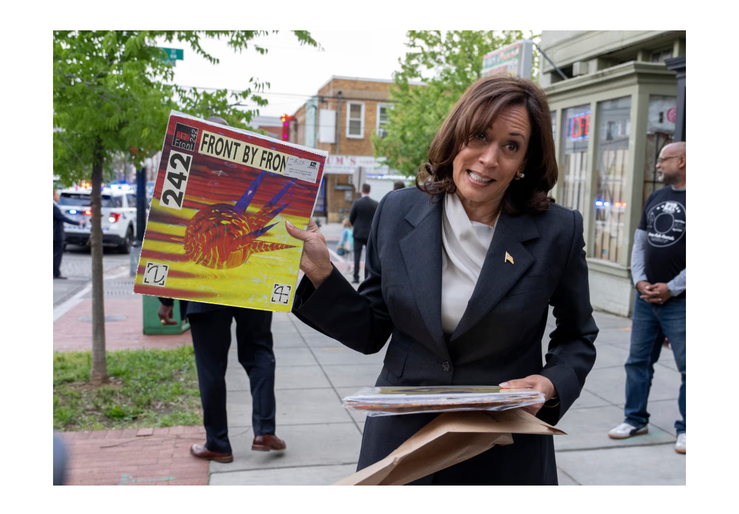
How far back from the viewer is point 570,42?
13203 millimetres

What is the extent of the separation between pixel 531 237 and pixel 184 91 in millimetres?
5196

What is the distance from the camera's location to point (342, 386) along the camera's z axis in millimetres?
6945

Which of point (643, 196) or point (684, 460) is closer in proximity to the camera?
point (684, 460)

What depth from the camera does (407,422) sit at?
2092mm

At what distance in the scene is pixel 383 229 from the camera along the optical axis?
2.19 m

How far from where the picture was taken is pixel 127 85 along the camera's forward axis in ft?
19.1

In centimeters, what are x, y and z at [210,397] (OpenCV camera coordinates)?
(-110, 98, 476)

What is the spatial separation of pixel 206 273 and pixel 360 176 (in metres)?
17.2

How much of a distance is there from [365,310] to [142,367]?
5781mm

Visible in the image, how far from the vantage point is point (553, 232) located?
210 cm

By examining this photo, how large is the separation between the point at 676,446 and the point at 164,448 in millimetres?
3835

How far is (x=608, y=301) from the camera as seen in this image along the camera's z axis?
36.5ft

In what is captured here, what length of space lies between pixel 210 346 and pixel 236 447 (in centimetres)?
95

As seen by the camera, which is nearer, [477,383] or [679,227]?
[477,383]

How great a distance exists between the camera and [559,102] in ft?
42.0

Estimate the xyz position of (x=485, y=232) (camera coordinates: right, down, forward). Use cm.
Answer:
(36, -8, 212)

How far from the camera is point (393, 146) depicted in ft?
89.0

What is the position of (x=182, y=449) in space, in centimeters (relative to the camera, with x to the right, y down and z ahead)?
(-139, 143, 509)

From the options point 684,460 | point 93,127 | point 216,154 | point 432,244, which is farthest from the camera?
point 93,127

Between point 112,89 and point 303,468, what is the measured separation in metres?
3.54

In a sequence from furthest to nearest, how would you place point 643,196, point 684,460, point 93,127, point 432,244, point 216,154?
point 643,196, point 93,127, point 684,460, point 432,244, point 216,154

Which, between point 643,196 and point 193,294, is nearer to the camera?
point 193,294
